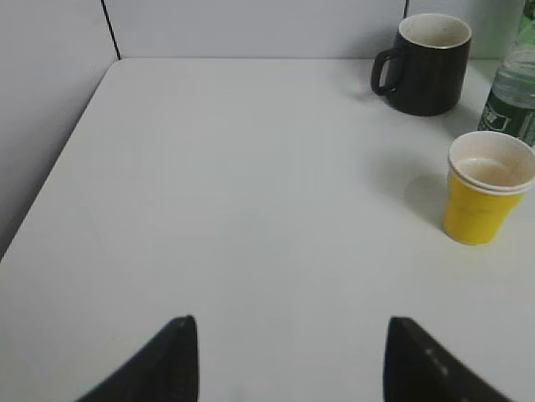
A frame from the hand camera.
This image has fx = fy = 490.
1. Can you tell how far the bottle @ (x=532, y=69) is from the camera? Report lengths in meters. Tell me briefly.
From where the picture was taken, the bottle @ (x=532, y=69) is about 0.448 meters away.
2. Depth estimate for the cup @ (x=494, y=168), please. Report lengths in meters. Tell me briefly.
From the lens, the cup @ (x=494, y=168) is about 0.426 meters away.
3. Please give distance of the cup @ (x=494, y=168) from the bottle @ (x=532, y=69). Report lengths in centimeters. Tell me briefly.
Going straight from the cup @ (x=494, y=168) to the bottle @ (x=532, y=69) covers 10.4 centimeters.
